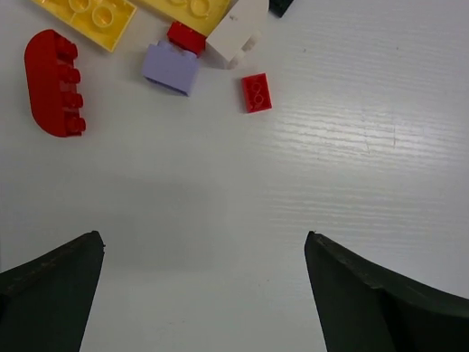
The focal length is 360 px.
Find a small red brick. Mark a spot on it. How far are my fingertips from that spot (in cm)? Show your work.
Where the fingertips would meet: at (202, 241), depth ≈ 14.9 cm
Small red brick: at (257, 93), depth ≈ 24.1 cm
Ahead = object depth − fingertip depth = 24.1 − 14.9 = 9.2 cm
Right of the fingertips ≈ 3.4 cm
Down from the fingertips ≈ -8.9 cm
Total distance = √(ahead² + right² + down²) = √(9.2² + 3.4² + (-8.9)²) = 13.2 cm
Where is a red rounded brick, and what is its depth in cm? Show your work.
Pixel: (52, 80)
Opposite edges: (47, 30), (62, 137)
Size in the image = √((62 − 47)² + (137 − 30)²) = 108 px
Real size ≈ 6.2 cm
Distance from the camera = focal length × real size / size in the image = 360 × 6.2 / 108 = 20.7 cm
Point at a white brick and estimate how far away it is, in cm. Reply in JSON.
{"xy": [238, 24], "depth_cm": 21.1}
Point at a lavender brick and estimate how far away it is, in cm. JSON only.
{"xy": [172, 68], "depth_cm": 21.5}
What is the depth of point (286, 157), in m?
0.258
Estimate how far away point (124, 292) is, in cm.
27.2
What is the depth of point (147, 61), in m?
0.213
